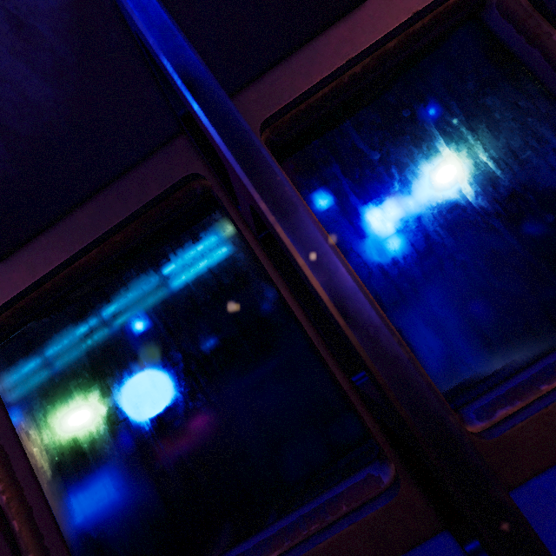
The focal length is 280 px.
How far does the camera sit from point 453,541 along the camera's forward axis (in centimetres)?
70

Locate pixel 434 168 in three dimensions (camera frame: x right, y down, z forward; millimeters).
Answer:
(559, -392, 991)

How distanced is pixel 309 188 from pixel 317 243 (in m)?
0.66

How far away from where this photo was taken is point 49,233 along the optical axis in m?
0.96

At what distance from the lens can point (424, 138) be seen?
1.00 m

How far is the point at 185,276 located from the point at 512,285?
1143 mm

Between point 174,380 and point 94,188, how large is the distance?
0.73m

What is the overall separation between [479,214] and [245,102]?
2.88 feet

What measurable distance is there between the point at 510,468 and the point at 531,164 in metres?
0.95

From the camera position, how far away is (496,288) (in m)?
0.93

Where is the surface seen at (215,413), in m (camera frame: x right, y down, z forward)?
(-0.22, 0.49, 1.00)

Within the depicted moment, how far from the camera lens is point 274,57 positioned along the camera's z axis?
888mm

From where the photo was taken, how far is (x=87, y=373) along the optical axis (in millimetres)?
1081

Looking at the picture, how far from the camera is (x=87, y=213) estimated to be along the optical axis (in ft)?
3.10

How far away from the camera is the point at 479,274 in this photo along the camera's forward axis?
94 centimetres

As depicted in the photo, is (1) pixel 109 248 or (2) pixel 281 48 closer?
(2) pixel 281 48

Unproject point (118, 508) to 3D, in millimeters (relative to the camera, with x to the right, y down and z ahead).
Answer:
(-583, 843, 1017)

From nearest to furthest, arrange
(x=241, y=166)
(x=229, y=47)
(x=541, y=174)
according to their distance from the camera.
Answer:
(x=241, y=166), (x=229, y=47), (x=541, y=174)

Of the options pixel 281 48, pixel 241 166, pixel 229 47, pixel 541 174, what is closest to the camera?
pixel 241 166

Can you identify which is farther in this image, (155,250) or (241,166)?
(155,250)

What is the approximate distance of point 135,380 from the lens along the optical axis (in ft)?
3.46

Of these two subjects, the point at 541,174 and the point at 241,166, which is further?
the point at 541,174

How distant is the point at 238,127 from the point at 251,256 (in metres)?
0.59
